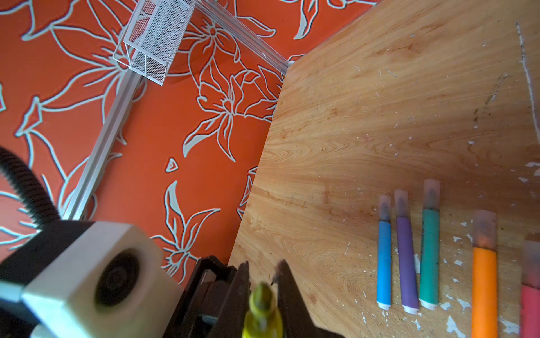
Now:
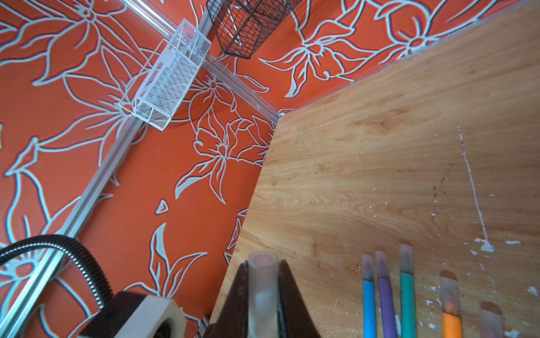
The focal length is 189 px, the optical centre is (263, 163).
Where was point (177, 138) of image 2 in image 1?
[179, 94]
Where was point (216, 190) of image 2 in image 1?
[224, 148]
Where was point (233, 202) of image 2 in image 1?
[243, 160]
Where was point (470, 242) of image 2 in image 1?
[519, 169]
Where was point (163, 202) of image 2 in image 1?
[172, 160]
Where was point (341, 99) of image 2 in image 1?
[360, 29]
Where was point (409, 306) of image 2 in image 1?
[432, 243]
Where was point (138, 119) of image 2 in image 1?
[136, 73]
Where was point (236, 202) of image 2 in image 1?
[246, 159]
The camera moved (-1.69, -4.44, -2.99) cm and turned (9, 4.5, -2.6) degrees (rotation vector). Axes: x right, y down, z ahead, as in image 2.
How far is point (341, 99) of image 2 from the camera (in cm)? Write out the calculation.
In image 1: (360, 29)
Lens distortion: small, but non-square pixels can throw off triangulation
Depth ≈ 53.7 cm
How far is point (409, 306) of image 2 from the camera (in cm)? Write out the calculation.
In image 1: (432, 243)
Lens distortion: small, but non-square pixels can throw off triangulation
Depth ≈ 24.2 cm
